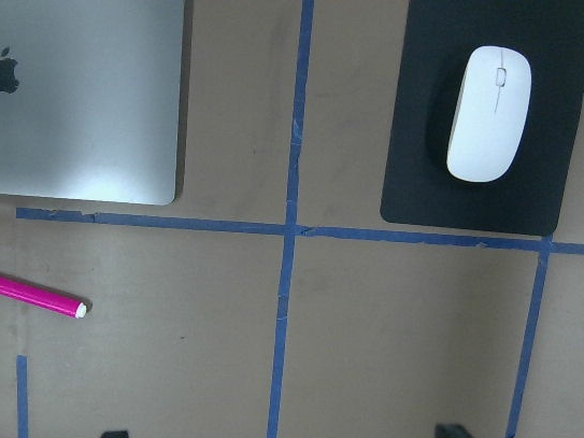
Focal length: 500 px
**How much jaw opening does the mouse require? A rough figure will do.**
Approximately 0.06 metres.

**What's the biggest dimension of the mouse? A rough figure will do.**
Probably 0.11 metres.

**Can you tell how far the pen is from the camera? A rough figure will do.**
Depth: 0.46 metres.

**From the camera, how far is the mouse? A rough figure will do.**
Somewhere near 0.42 metres.

